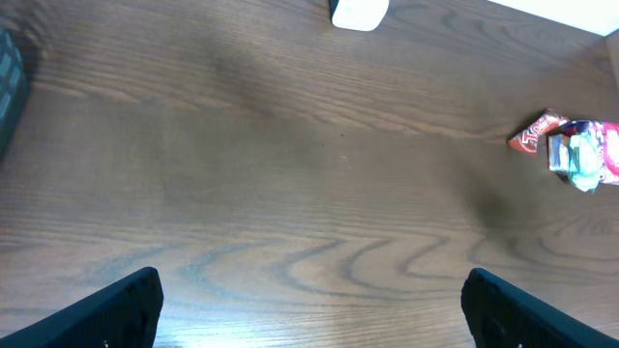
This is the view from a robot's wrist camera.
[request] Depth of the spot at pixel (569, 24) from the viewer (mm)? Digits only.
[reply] 790
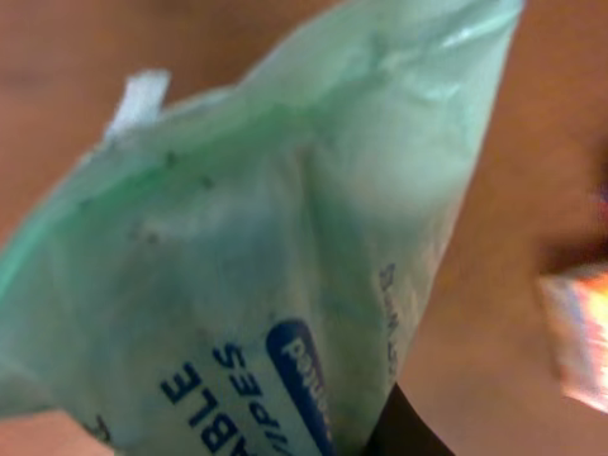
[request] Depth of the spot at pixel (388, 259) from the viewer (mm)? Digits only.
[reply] 238
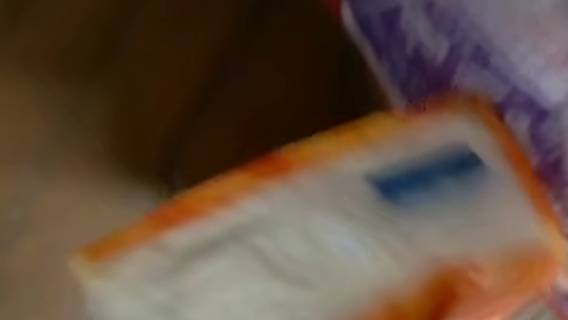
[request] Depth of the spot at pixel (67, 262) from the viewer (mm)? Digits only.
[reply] 125
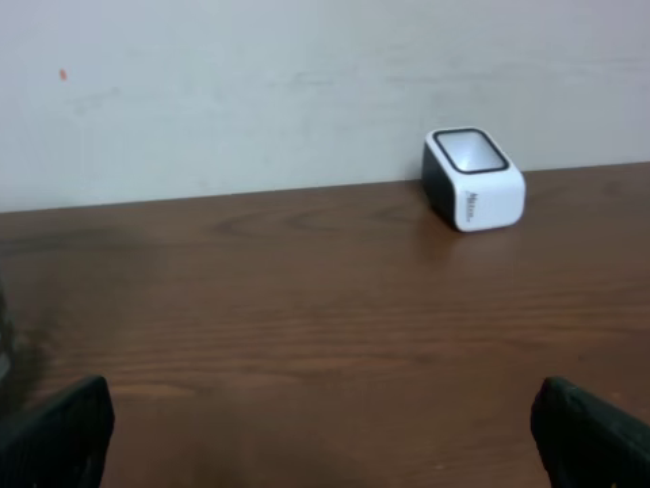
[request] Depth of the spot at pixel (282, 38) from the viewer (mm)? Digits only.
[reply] 536
